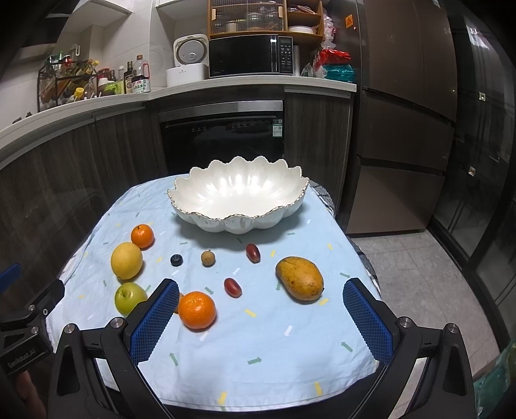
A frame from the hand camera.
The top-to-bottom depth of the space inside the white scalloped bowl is 6 cm.
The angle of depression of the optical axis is 31 degrees.
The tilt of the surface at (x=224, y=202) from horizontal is 2 degrees.
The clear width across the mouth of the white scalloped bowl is 27 cm.
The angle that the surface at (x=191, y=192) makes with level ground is 50 degrees.
